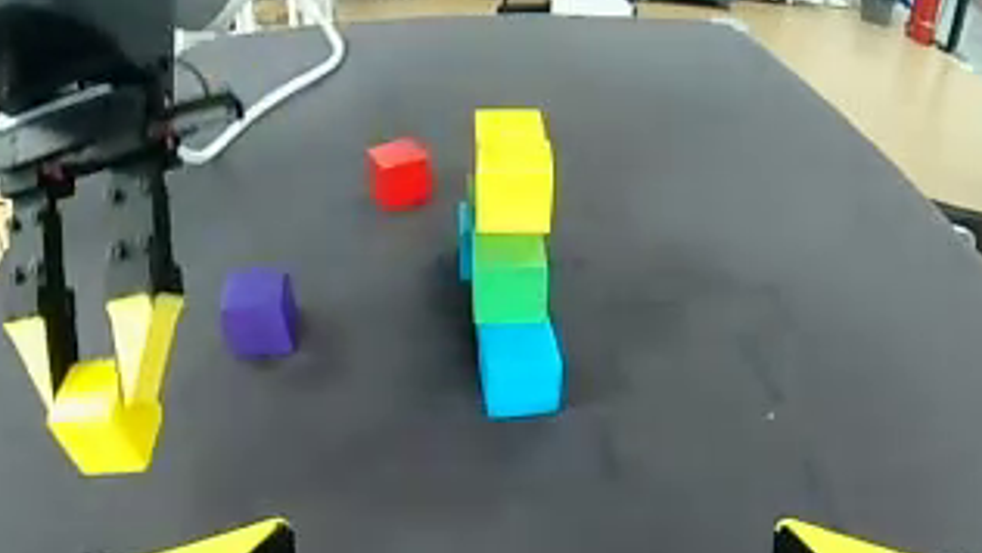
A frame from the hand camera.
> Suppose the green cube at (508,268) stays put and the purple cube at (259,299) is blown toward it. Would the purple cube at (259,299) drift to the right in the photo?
Yes.
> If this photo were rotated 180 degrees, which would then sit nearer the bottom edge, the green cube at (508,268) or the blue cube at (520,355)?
The green cube.
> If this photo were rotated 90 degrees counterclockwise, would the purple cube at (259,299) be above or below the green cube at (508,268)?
Below.
